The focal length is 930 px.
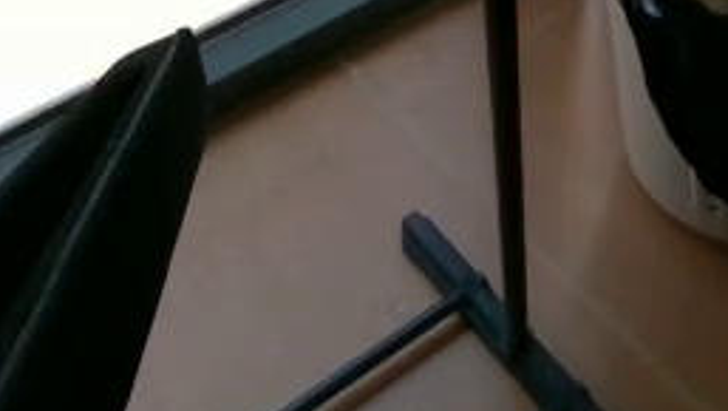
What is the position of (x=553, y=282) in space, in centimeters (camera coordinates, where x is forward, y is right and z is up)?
(104.1, 21.6, -8.5)

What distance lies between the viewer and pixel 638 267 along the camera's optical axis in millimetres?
1036

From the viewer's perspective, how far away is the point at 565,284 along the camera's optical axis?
1.036 m

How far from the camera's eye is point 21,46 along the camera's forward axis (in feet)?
4.158

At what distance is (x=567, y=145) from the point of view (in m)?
1.175

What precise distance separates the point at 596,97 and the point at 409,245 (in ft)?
1.140

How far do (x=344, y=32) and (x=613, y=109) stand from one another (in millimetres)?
407

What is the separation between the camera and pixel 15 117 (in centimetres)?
129.8

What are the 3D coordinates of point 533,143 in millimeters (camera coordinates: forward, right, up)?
(1186, 223, 81)

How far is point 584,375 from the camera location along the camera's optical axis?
96.8cm

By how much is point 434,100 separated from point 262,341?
0.409m

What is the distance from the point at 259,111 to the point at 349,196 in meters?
0.225

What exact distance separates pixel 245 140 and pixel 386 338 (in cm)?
39.2

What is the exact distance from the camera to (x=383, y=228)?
3.730 feet

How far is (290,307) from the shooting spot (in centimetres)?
108.7

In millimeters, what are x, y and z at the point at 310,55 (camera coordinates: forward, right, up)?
(1338, -73, 217)

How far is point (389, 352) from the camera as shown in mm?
1015

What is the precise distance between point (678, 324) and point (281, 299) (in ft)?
1.455
